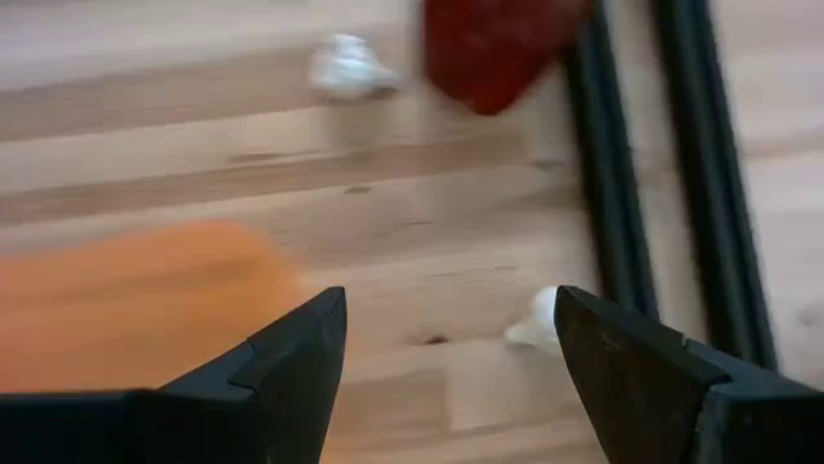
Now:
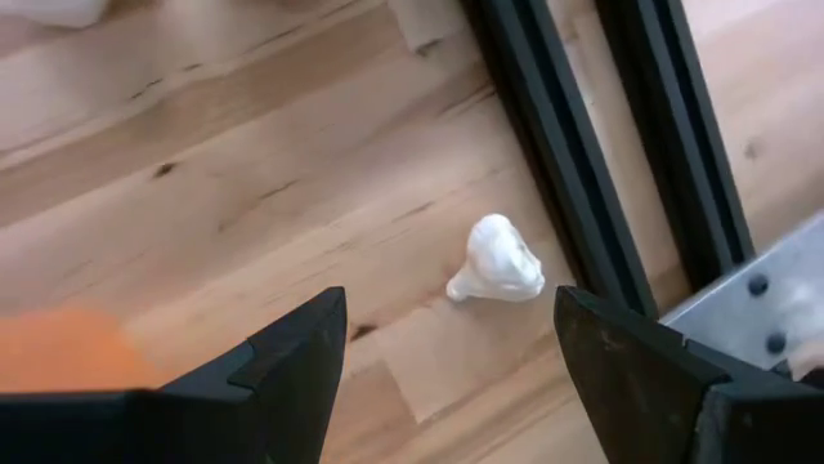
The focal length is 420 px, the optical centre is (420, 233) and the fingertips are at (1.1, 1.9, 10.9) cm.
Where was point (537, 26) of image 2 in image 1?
[622, 169]
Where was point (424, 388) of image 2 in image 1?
[466, 404]
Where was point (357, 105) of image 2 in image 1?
[485, 186]
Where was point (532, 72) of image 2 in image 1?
[613, 201]
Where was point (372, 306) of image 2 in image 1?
[449, 325]
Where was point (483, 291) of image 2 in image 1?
[533, 341]
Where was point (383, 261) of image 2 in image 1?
[467, 295]
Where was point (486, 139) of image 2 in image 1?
[569, 238]
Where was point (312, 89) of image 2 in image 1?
[461, 168]
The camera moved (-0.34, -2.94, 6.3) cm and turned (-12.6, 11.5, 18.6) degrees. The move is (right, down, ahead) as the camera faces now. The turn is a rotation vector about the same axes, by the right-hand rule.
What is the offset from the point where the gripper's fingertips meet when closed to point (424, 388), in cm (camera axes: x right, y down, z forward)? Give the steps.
Same point in image 1: (466, 404)
Lens distortion: small
With the camera's turn undone = (466, 404) rotated by (12.6, -11.5, -18.6) degrees = (417, 295)
Shift in y = 295 − 388 = -93 px
Pixels from centre = 295 − 233 = 62 px
Depth = (focal length × move down − pixels from centre × move ahead) / shift = (420 × (-2.94) − 62 × 6.3) / (-93) = (-1234.8 − 390.6) / (-93) = -1625.4 / (-93) = 17.5 cm
Right of the camera = (x − centre x) × depth / focal length = (424 − 420) × 17.5 / 420 = 0.2 cm
Down from the camera = (y − centre y) × depth / focal length = (388 − 233) × 17.5 / 420 = 6.5 cm
Offset = (right, down, depth) − fingertips = (0.2, 6.5, 17.5) − (1.1, 1.9, 10.9) = (-0.9, 4.6, 6.6) cm
If I closed now, would that point be between the fingertips? no
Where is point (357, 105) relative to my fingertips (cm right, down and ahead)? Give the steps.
Same point in image 1: (485, 186)
Lens distortion: small
With the camera's turn undone = (485, 186) rotated by (12.6, -11.5, -18.6) degrees = (368, 85)
Shift in y = 85 − 105 = -20 px
Pixels from centre = 85 − 233 = -148 px
Depth = (focal length × move down − pixels from centre × move ahead) / shift = (420 × (-2.94) − (-148) × 6.3) / (-20) = (-1234.8 − (-932.4)) / (-20) = -302.4 / (-20) = 15.1 cm
Right of the camera = (x − centre x) × depth / focal length = (357 − 420) × 15.1 / 420 = -2.3 cm
Down from the camera = (y − centre y) × depth / focal length = (105 − 233) × 15.1 / 420 = -4.6 cm
Offset = (right, down, depth) − fingertips = (-2.3, -4.6, 15.1) − (1.1, 1.9, 10.9) = (-3.4, -6.5, 4.2) cm
If I closed now, would that point be between the fingertips? no
